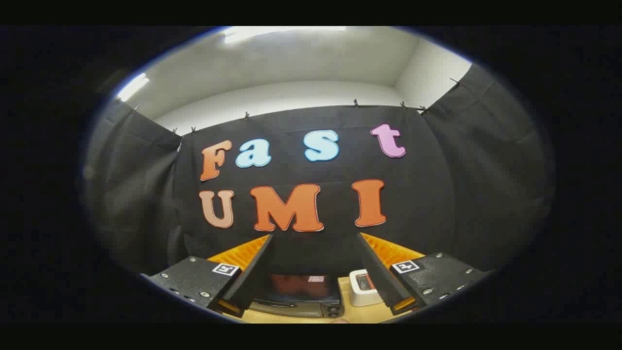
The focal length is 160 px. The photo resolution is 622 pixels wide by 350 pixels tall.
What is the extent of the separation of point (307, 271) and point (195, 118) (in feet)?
8.802

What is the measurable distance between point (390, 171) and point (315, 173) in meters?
0.413

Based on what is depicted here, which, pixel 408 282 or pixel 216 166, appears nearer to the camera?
pixel 408 282

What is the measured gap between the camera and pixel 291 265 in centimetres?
69.4

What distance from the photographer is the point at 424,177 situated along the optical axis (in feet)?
2.620

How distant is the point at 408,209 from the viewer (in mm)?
744

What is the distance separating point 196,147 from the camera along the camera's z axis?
92.4 centimetres

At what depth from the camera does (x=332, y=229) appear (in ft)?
2.407

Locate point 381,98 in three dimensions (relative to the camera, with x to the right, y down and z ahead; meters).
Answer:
(1.068, -1.541, 2.086)

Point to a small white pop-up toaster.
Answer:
(364,287)

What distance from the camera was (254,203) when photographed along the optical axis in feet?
2.606

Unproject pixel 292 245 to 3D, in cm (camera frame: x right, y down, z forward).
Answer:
(-11.5, 36.1, 72.2)

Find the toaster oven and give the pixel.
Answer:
[297,293]

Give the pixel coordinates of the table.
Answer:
(350, 316)

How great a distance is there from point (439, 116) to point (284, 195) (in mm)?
1439

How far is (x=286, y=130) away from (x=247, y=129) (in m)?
0.274

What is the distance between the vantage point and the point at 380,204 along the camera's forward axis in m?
0.756

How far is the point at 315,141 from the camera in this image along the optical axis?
0.861 metres

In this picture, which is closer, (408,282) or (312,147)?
(408,282)
